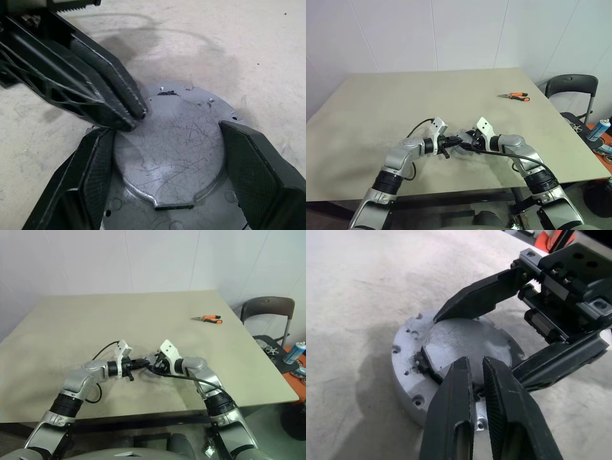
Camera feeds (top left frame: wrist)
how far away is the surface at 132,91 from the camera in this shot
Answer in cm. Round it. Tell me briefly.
Relative to the camera, the surface at 132,91 sits at a depth of 10 cm.

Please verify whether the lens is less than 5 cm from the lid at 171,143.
Nope.

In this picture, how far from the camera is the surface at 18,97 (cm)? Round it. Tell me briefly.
The distance from the camera to the surface at 18,97 is 17 cm.

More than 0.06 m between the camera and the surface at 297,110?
Yep.

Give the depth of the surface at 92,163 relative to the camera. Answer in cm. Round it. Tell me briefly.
From the viewpoint of this photo, the surface at 92,163 is 7 cm away.

